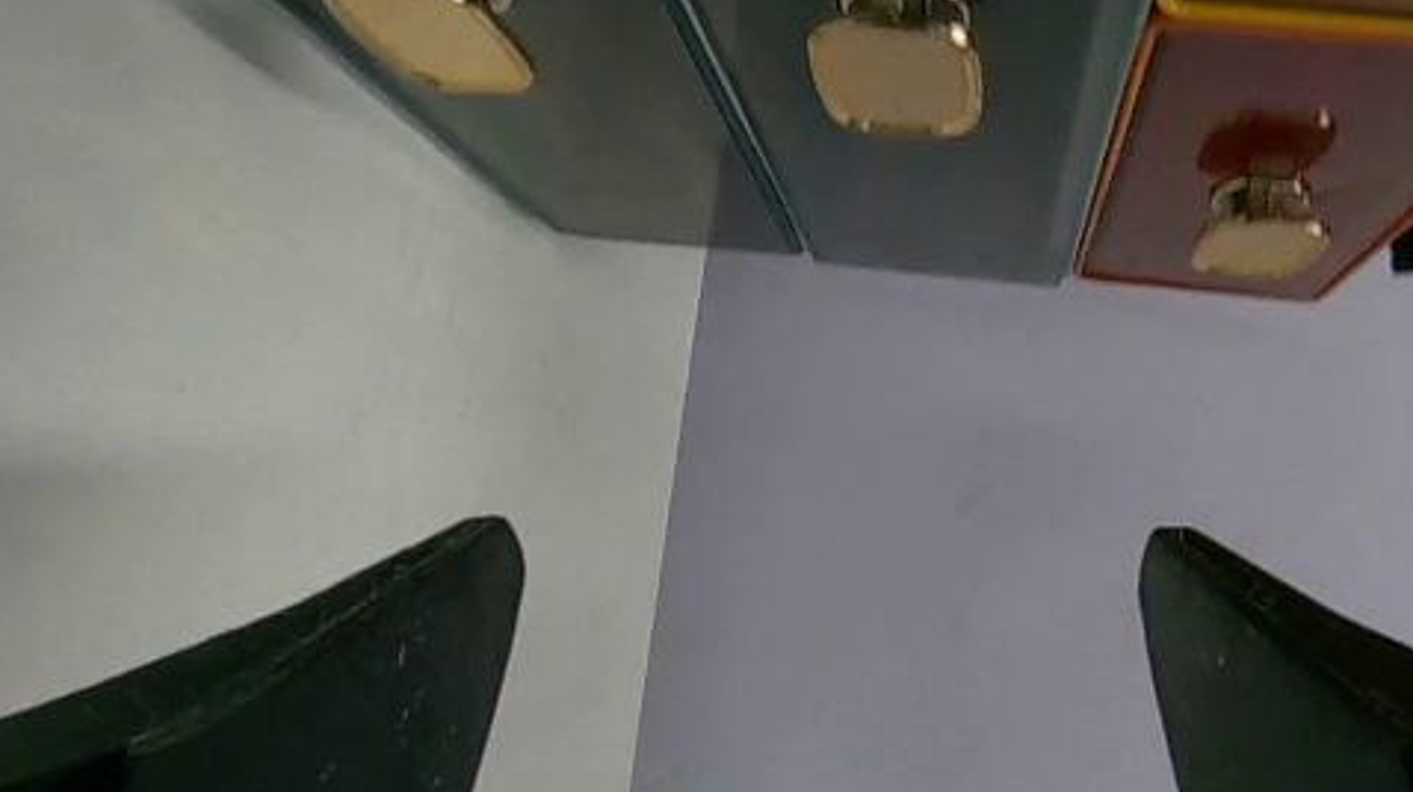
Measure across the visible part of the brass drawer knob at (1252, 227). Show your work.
Real span ≈ 2.6 cm
Opposite edges: (1207, 227), (1325, 227)
Apparent span = 1325 - 1207 = 118 px
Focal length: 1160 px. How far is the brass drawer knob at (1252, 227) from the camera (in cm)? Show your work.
Distance from the camera = focal length · real span / apparent span = 1160 · 2.6 / 118 = 25.6 cm
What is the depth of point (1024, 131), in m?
0.238
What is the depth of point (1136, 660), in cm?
59.3
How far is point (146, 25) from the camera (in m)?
0.190
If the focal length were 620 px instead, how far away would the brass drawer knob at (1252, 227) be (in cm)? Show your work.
Distance from the camera = focal length · real span / apparent span = 620 · 2.6 / 118 = 13.7 cm
